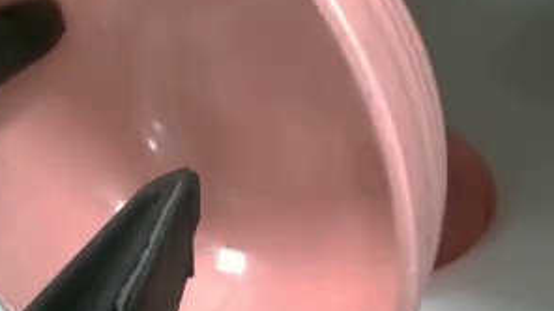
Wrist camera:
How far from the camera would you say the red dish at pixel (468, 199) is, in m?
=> About 0.40 m
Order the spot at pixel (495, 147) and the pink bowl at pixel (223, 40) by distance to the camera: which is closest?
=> The pink bowl at pixel (223, 40)
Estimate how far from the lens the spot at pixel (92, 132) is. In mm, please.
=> About 183 mm
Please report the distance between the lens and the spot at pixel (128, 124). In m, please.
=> About 0.18 m
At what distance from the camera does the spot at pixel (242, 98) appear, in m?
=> About 0.17 m
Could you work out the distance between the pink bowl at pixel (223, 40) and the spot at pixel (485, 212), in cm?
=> About 28 cm
